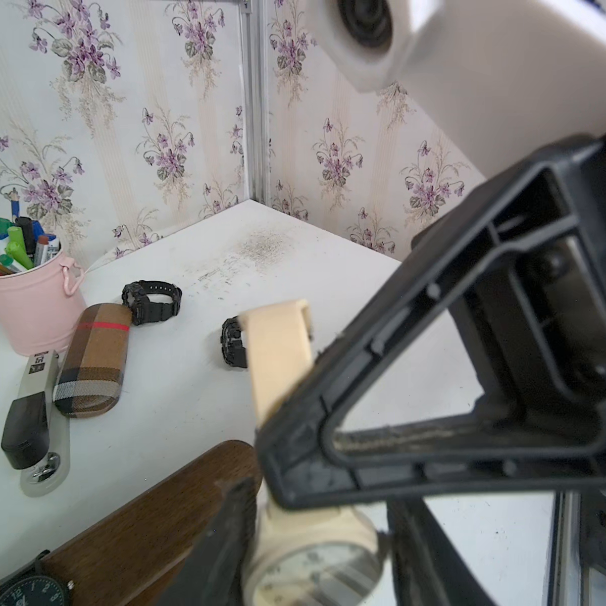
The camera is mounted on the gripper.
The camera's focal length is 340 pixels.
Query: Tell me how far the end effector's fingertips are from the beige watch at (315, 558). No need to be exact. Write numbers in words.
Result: Two centimetres
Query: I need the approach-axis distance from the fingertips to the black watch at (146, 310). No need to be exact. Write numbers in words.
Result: Thirty-four centimetres
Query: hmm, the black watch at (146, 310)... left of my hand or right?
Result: Left
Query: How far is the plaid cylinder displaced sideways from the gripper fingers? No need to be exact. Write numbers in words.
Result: Left: twenty-five centimetres
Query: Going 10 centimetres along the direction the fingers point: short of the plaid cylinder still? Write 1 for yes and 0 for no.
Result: 1
